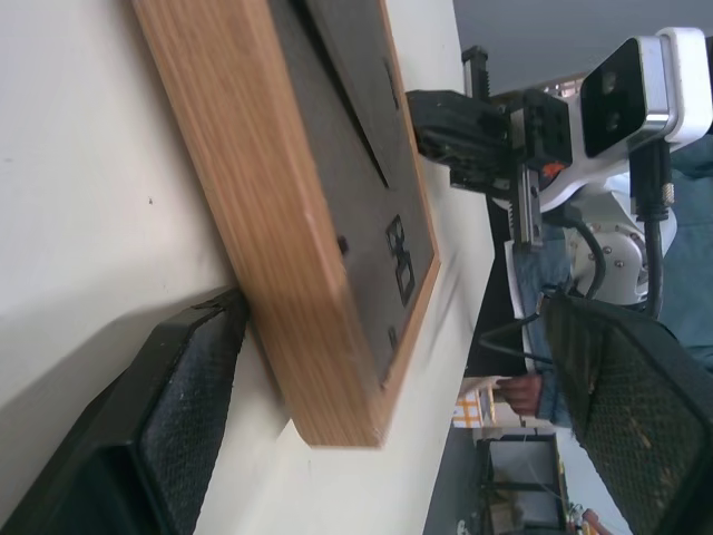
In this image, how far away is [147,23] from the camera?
0.077 meters

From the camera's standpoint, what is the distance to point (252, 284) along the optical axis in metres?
0.090

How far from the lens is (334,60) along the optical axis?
0.320 ft

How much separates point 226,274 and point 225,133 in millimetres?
35

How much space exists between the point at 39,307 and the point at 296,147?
0.160 feet

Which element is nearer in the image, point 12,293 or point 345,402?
point 12,293

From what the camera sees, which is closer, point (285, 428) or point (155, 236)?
point (155, 236)

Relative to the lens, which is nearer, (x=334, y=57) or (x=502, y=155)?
(x=334, y=57)

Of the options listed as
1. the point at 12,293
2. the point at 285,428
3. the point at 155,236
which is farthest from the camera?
the point at 285,428

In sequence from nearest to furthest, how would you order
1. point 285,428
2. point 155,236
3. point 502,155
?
point 155,236 < point 285,428 < point 502,155

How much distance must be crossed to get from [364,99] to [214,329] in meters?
0.074

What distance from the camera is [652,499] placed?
0.064 m

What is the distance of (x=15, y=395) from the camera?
0.209 ft

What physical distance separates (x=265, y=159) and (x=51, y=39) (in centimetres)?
3.8

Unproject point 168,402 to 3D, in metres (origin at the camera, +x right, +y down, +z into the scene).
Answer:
(-0.027, 0.019, 0.063)

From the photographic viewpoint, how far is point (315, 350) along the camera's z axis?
9.4 cm

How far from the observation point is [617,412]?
7.2 cm

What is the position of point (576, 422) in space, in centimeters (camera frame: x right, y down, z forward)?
(4.3, 3.0, 8.5)

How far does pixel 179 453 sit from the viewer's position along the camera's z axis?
0.065 m

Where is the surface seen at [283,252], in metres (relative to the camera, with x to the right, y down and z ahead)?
(-0.014, -0.003, 0.084)

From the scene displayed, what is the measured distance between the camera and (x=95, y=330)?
0.243 ft

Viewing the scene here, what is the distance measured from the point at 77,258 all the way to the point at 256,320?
0.119 feet
